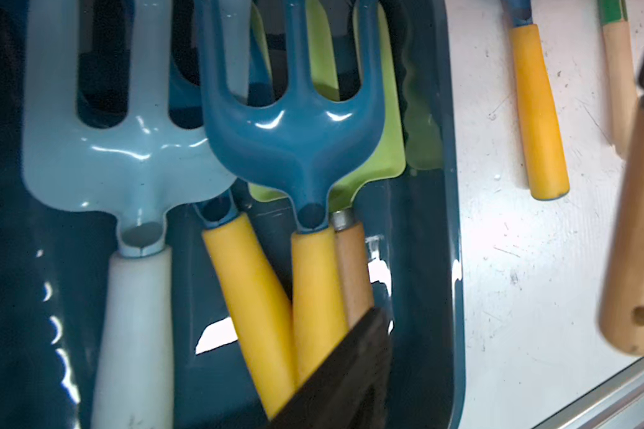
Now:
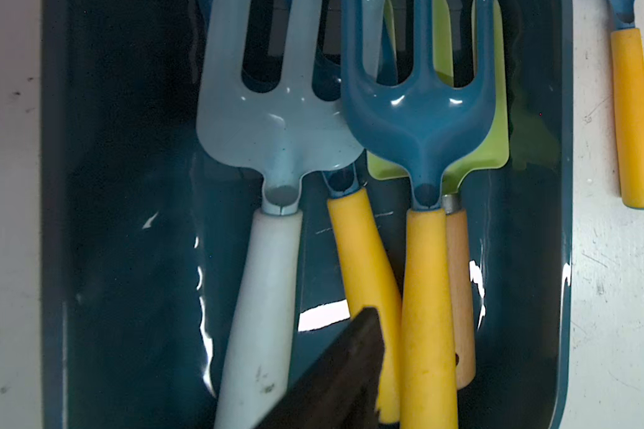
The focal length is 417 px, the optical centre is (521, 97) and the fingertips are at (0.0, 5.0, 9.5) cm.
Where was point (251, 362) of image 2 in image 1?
[121, 412]
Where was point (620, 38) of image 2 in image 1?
[519, 34]
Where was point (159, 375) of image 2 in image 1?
out of view
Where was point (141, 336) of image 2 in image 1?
out of view
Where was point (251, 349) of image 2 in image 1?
[120, 399]
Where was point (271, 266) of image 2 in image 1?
[136, 311]
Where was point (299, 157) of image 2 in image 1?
[161, 191]
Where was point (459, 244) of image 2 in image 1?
[355, 258]
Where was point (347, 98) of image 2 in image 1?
[211, 125]
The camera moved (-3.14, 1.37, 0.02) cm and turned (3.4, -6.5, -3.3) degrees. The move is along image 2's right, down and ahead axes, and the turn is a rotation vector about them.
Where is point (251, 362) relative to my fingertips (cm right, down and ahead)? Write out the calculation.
Same point in image 1: (121, 412)
Lens distortion: small
Corrected for the turn = (121, 412) rotated by (-3.4, 6.5, 3.3) degrees = (172, 397)
Parallax in x = 172 − 251 = -79 px
Pixels from centre = 172 − 521 = -349 px
Depth = (focal length × move right − pixels from centre × move ahead) ÷ parallax = (417 × (-3.14) − (-349) × 0.02) ÷ (-79) = (-1309.38 − (-6.98)) ÷ (-79) = -1302.4 ÷ (-79) = 16.5 cm
Right of the camera ≈ -10.7 cm
Down from the camera ≈ 9.8 cm
From the fingertips = (right, down, depth) − fingertips = (-10.7, 9.8, 16.5) − (0.0, 5.0, 9.5) = (-10.7, 4.8, 7.0) cm
Between the fingers? no
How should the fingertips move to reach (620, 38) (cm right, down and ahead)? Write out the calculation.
Same point in image 1: (519, 34)
Lens distortion: small
Corrected for the turn = (519, 34) rotated by (-3.4, 6.5, 3.3) degrees = (569, 60)
Parallax in x = 569 − 620 = -51 px
Pixels from centre = 569 − 521 = 48 px
Depth = (focal length × move right − pixels from centre × move ahead) ÷ parallax = (417 × (-3.14) − 48 × 0.02) ÷ (-51) = (-1309.38 − 0.96) ÷ (-51) = -1310.34 ÷ (-51) = 25.7 cm
Right of the camera ≈ 6.1 cm
Down from the camera ≈ -3.4 cm
From the fingertips = (right, down, depth) − fingertips = (6.1, -3.4, 25.7) − (0.0, 5.0, 9.5) = (6.1, -8.4, 16.2) cm
Between the fingers? no
